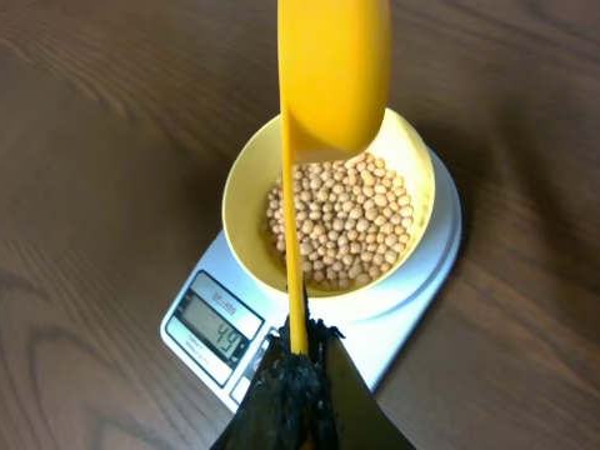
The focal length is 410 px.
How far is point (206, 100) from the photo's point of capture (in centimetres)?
39.0

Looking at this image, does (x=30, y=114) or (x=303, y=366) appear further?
(x=30, y=114)

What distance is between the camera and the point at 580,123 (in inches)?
10.58

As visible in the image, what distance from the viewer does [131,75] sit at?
1.449 ft

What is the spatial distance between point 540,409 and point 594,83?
0.21 m

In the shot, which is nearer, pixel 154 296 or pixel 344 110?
pixel 344 110

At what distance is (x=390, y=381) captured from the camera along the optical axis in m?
0.25

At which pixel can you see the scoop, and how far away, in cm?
(333, 68), 10.8 cm

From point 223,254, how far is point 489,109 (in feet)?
0.72

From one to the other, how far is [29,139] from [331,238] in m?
0.42

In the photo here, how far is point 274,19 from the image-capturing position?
0.40 metres

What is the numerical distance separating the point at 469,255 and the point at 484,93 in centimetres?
12.4

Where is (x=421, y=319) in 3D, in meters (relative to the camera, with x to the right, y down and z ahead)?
(0.077, 0.060, 0.259)

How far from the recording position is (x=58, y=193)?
0.41 meters

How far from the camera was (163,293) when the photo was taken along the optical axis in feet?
1.09

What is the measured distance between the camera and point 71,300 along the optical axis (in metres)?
0.36

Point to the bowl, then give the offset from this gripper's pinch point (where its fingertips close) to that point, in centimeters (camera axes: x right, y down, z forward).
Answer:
(236,188), offset (-3.6, -5.7, 15.0)

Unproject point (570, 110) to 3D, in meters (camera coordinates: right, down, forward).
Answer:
(0.182, -0.077, 0.273)

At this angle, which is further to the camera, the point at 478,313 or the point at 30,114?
the point at 30,114
